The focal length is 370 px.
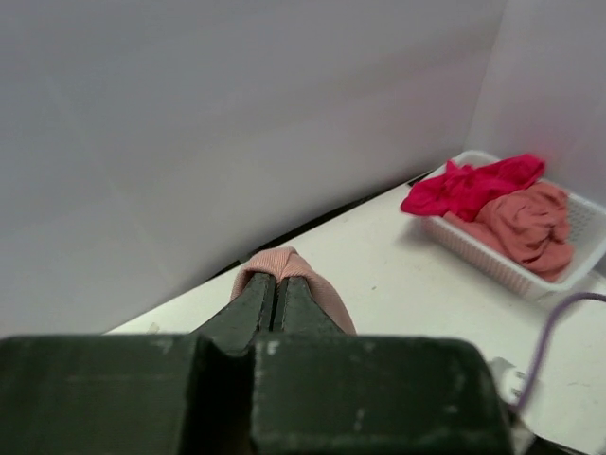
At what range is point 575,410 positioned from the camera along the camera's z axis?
0.599 meters

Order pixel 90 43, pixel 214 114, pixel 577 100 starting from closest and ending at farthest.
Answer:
pixel 90 43 < pixel 214 114 < pixel 577 100

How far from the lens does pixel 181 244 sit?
772mm

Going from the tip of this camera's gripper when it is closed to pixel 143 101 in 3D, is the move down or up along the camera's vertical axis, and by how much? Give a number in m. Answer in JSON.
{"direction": "up", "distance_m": 0.212}

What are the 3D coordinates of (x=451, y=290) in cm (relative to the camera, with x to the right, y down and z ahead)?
(32.2, 12.3, 76.9)

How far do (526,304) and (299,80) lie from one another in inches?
24.40

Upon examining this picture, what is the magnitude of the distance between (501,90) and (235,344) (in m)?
0.959

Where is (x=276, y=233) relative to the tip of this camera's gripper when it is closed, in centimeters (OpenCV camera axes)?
(-4.3, -1.0, 76.7)

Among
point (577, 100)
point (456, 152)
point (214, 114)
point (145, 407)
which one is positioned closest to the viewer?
point (145, 407)

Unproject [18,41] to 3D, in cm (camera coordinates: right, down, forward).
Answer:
(-33.1, -22.6, 44.0)

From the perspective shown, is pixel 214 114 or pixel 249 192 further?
pixel 249 192

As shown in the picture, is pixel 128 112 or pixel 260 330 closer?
pixel 260 330

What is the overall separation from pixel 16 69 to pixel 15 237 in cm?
25.7

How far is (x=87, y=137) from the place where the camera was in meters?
0.548

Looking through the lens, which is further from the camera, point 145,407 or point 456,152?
point 456,152

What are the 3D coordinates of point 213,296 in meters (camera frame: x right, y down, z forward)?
(-0.180, 0.143, 0.815)

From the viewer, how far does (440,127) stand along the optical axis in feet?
3.054

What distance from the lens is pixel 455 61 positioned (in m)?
0.796

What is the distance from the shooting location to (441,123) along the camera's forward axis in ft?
3.020

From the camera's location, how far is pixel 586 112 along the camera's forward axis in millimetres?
701

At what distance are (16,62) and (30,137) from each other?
9.9cm

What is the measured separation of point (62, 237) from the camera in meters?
0.618

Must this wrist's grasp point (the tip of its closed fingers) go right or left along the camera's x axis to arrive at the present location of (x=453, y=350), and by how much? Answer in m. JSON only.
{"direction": "right", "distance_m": 0.019}

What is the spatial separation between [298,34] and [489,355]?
65.7 cm

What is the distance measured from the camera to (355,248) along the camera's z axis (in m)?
0.867

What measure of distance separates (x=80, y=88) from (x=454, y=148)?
88.3cm

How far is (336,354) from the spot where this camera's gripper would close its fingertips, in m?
0.117
